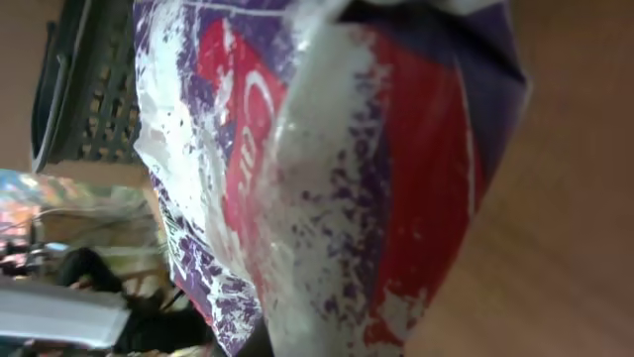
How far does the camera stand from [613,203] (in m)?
0.24

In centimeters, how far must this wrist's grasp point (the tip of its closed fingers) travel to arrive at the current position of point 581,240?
26.4

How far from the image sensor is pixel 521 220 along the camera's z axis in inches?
11.07

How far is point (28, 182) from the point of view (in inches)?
82.53

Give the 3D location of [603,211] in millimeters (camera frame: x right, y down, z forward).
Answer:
(224, 27, 246)

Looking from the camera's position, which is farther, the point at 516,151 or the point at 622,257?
the point at 516,151

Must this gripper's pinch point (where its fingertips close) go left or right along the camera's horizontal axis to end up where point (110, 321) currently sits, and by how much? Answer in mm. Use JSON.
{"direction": "left", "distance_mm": 268}

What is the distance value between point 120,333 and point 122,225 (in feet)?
7.05

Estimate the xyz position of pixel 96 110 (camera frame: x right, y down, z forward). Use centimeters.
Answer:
(-28.7, -8.8, 42.0)

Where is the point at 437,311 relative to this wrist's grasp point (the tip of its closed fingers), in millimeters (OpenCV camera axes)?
(122, 98, 221)

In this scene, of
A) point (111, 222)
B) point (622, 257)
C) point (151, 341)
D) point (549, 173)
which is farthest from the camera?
point (111, 222)

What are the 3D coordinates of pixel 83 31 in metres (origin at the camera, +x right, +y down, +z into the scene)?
(-0.270, -0.171, 0.373)

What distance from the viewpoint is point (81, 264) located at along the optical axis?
1.60 metres

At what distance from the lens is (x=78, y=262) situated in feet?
5.24

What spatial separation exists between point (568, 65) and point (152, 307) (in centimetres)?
57.4

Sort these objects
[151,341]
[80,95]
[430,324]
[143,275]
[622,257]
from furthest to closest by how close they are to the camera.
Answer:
[143,275] → [151,341] → [80,95] → [430,324] → [622,257]

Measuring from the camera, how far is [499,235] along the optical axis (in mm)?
291

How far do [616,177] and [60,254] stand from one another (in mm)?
2329

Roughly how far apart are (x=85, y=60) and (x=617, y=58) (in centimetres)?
53.9

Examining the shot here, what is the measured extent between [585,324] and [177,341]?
0.50 metres

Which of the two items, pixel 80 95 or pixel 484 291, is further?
pixel 80 95

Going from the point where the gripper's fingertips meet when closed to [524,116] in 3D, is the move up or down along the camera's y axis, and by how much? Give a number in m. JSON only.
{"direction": "up", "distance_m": 0.091}

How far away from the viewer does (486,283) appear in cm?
29.1

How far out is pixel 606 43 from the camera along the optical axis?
10.25 inches

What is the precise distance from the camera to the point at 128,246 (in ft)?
7.12

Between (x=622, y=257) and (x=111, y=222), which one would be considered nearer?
(x=622, y=257)

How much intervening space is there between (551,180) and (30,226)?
8.561 ft
